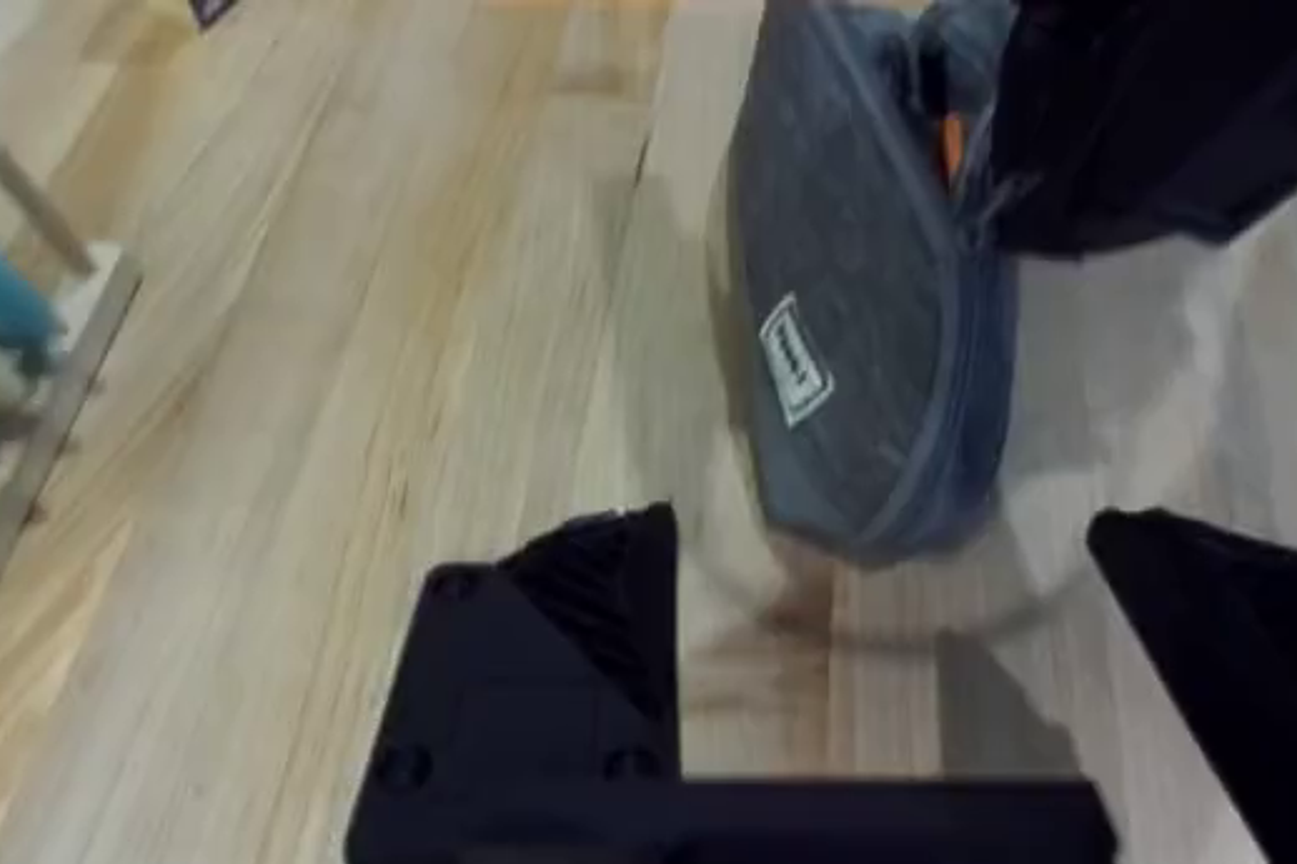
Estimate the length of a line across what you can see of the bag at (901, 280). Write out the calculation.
Physical size ≈ 9.6 cm
Opposite edges: (735, 283), (1016, 278)
Size in pixels = √((1016 − 735)² + (283 − 278)²) = 281 px
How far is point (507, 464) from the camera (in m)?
0.314
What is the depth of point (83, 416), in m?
0.312
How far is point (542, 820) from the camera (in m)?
0.097
